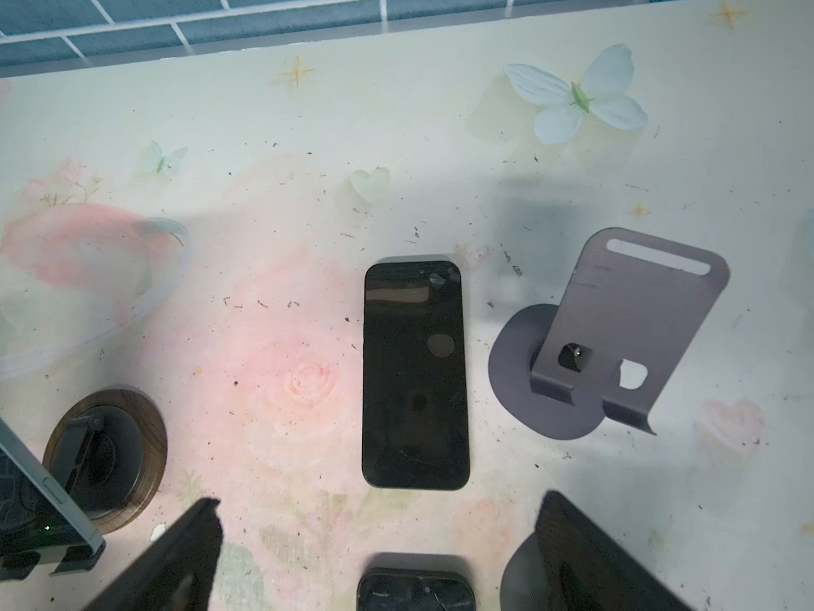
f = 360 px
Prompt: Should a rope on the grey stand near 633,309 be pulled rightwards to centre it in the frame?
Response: no

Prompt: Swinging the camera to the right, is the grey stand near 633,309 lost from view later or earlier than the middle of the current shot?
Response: later

